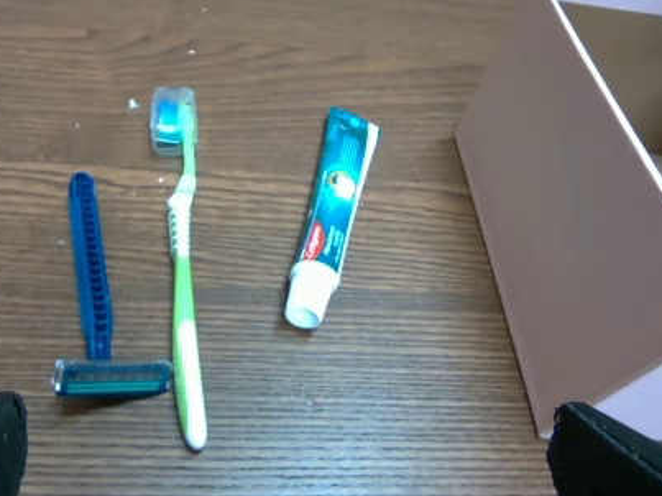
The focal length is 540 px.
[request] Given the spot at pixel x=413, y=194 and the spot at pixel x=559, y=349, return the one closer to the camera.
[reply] the spot at pixel x=559, y=349
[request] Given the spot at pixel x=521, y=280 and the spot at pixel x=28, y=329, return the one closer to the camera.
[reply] the spot at pixel x=28, y=329
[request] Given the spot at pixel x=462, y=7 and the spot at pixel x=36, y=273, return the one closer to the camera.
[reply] the spot at pixel x=36, y=273
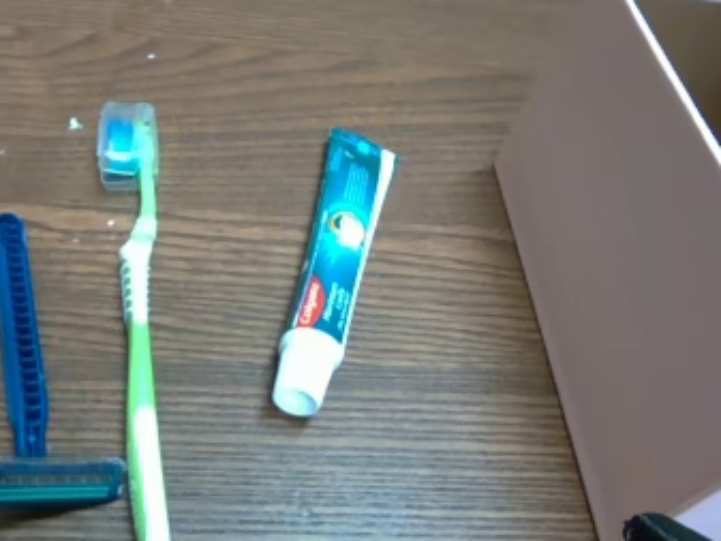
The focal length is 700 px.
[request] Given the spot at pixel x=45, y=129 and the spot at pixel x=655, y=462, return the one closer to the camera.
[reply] the spot at pixel x=655, y=462
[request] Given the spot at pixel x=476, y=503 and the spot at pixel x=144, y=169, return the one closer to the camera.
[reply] the spot at pixel x=476, y=503
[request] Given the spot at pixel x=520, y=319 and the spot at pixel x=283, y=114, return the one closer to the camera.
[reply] the spot at pixel x=520, y=319
